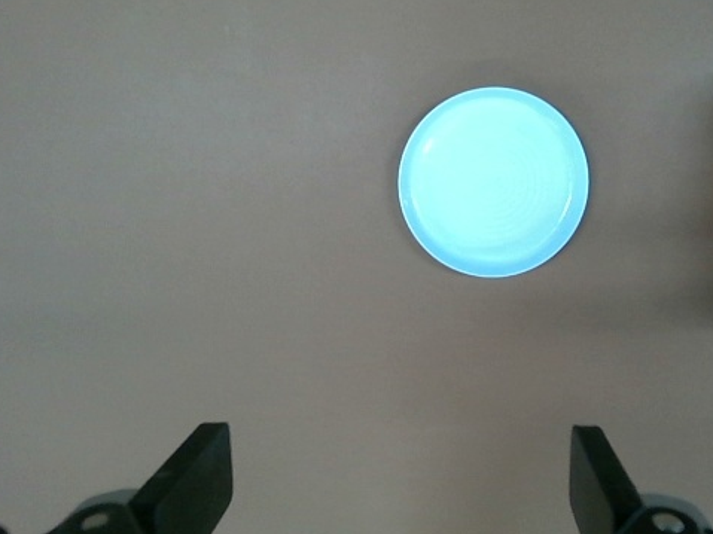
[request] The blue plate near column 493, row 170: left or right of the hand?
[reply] Confirmed: right.
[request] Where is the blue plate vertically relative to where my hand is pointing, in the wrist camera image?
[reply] Offset is 3.7 in up.
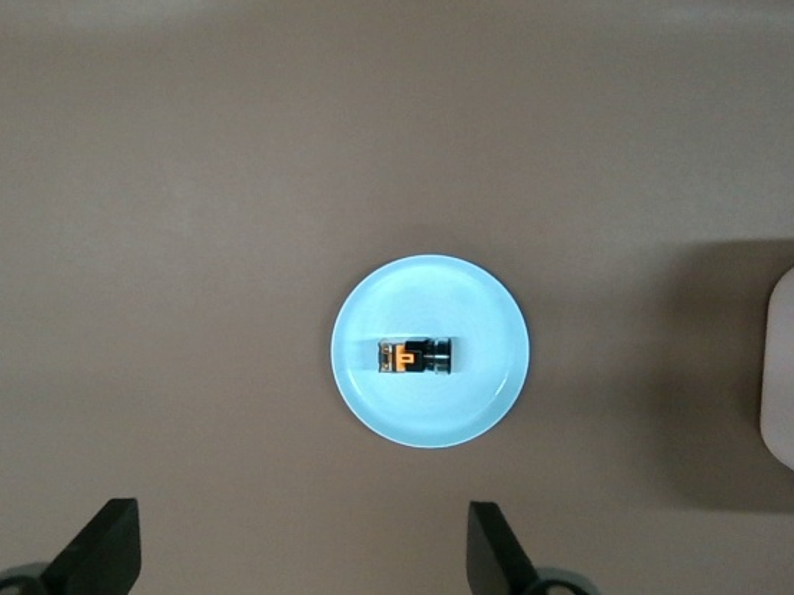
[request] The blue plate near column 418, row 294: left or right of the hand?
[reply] Confirmed: right.
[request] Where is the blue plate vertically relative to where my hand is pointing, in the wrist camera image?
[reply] Offset is 2.2 in up.
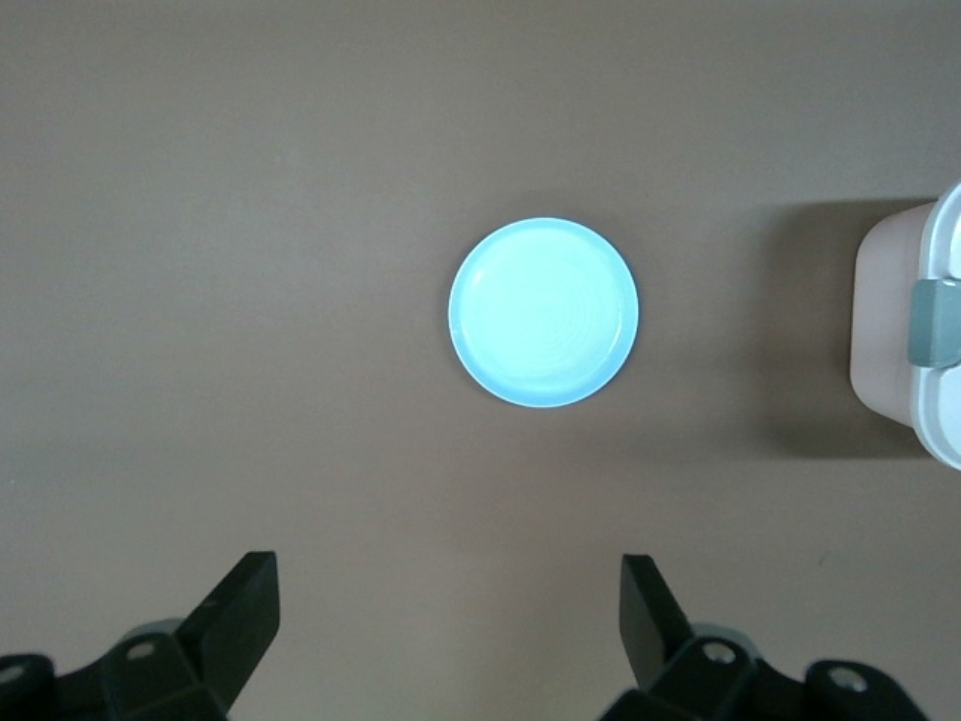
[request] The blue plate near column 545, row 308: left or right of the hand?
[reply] Confirmed: right.
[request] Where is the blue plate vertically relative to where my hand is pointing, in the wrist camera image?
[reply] Offset is 3.3 in up.
